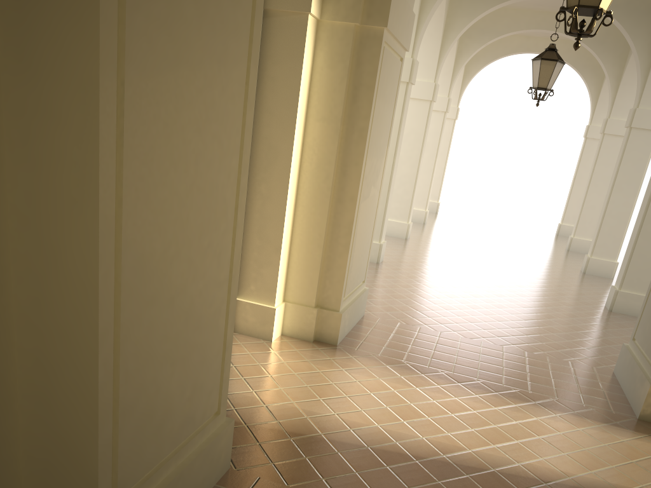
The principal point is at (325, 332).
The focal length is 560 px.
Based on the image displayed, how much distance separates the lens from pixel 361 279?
7758 millimetres

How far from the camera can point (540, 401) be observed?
20.5 ft

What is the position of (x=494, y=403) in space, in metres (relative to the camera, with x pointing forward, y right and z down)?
(6.01, 1.82, 0.77)

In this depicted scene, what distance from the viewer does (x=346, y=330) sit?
7327mm

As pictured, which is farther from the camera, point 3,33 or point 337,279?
point 337,279

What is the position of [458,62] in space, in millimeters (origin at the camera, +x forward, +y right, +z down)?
(17203, 4116, -8353)

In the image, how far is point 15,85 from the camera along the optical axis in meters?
2.17

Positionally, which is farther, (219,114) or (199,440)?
(199,440)

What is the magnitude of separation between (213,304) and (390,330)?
4686mm

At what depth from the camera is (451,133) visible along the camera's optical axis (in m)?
21.4

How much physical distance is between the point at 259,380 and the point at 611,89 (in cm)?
1583

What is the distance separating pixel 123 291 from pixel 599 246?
46.2ft

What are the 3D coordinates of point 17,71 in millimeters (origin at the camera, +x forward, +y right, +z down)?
(2148, -1188, -1009)

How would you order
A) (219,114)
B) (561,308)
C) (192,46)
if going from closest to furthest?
(192,46)
(219,114)
(561,308)

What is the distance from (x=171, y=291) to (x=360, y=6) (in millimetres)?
4356

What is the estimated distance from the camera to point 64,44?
6.76 feet

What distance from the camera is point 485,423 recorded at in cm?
554

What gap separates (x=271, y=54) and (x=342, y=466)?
4286 mm

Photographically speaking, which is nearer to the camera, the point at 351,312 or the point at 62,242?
the point at 62,242

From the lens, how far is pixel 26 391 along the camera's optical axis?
8.62 feet

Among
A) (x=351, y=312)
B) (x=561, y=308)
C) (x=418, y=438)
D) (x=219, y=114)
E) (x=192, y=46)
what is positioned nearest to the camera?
(x=192, y=46)

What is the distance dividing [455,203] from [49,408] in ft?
88.6

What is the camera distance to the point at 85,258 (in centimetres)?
231
